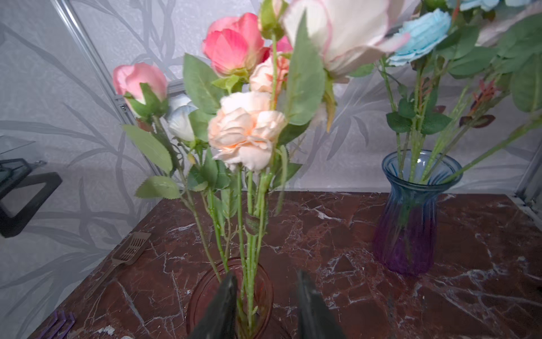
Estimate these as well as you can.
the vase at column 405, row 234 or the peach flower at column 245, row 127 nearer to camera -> The peach flower is nearer.
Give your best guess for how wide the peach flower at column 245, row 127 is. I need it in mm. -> 52 millimetres wide.
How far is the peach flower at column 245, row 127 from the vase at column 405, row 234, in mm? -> Roughly 364 millimetres.
